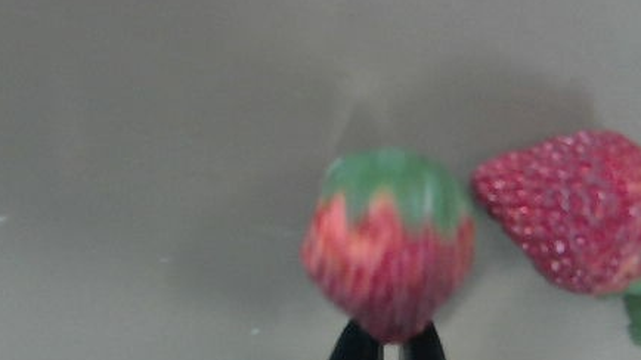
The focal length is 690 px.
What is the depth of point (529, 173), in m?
0.13
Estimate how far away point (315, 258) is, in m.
0.13
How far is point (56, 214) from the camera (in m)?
0.14
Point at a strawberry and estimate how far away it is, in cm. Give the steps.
Pixel: (389, 236)
Edges: (332, 301), (442, 168)
Apparent size = √((442 − 332)² + (301 − 168)²) = 173 px
Real size ≈ 3.2 cm
Distance from the camera = focal length × real size / apparent size = 690 × 3.2 / 173 = 12.8 cm
